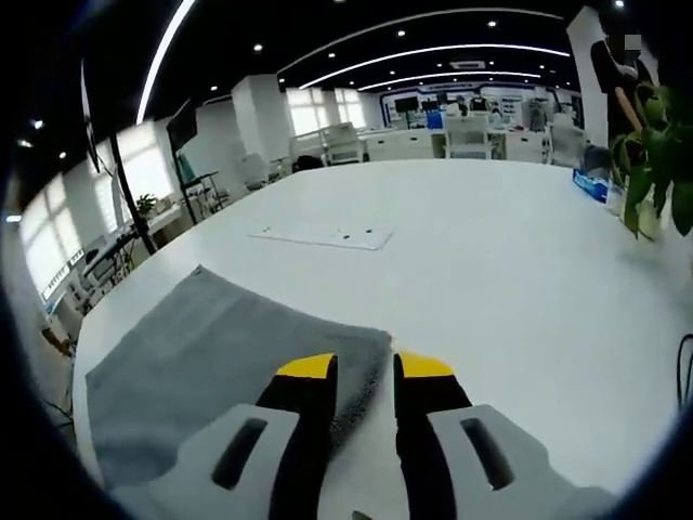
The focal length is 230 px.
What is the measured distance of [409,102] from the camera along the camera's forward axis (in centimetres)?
456.1

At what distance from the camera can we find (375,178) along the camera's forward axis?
0.620m

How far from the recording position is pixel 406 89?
5.259m

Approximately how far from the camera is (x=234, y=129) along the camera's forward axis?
4029mm

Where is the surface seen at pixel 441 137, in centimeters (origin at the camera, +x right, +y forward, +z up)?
(94.6, 223.5, 130.8)

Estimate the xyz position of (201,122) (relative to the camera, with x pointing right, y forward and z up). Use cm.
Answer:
(-327.8, 343.0, 274.2)

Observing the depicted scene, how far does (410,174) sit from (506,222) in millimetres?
351

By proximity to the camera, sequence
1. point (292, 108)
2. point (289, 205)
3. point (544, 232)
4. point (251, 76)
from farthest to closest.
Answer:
point (292, 108), point (251, 76), point (289, 205), point (544, 232)

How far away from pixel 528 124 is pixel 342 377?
10.774 feet

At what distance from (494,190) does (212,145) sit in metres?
5.161

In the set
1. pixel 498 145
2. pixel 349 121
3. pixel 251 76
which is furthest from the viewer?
pixel 251 76

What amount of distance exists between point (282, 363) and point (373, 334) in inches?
3.09

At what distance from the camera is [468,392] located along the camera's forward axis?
0.115 m

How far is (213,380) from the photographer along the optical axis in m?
0.151

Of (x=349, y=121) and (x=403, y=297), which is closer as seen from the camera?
(x=403, y=297)

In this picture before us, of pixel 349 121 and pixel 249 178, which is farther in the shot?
pixel 249 178

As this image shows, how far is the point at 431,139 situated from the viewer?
7.019 ft

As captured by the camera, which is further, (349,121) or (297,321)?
(349,121)

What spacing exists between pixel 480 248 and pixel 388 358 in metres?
0.172

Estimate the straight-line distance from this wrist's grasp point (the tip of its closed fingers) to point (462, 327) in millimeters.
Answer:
79

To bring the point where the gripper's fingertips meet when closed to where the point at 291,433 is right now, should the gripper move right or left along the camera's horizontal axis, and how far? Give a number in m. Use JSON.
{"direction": "left", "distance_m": 0.029}

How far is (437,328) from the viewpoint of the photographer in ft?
0.547

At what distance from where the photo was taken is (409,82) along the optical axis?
5100 millimetres

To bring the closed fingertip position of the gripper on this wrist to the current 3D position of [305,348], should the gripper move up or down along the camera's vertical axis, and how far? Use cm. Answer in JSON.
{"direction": "down", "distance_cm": 2.4}

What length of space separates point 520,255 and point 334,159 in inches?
110.39

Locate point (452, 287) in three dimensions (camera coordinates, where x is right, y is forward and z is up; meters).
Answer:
(0.089, 0.202, -0.033)

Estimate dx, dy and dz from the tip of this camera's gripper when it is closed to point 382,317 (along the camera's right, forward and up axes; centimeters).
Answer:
(1.0, 6.3, 0.0)
